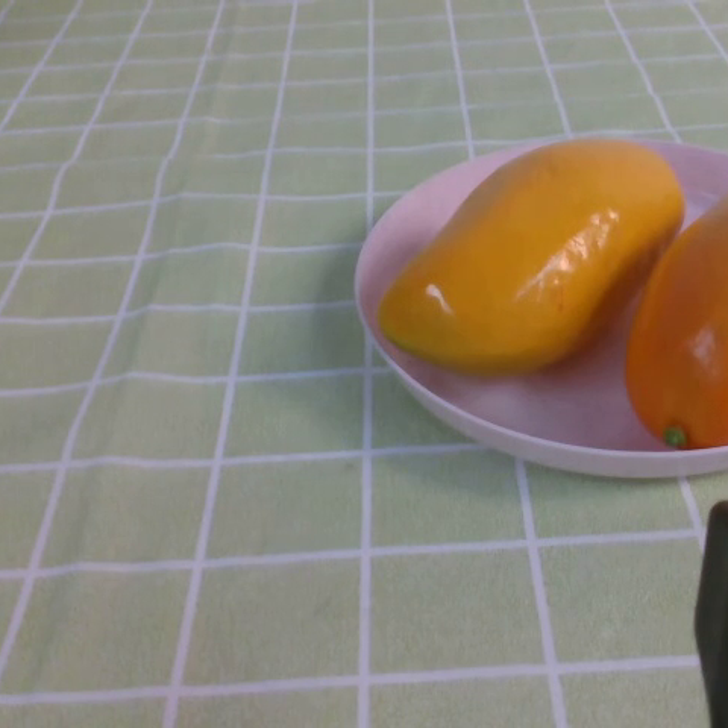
Scanning this image right to left, as in Arabic, would you reach the pink plate at (564, 417) after or before the centre?
Answer: Before.
Which vertical edge of the frame is the closest one to the mango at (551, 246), right or left?
Answer: Right.
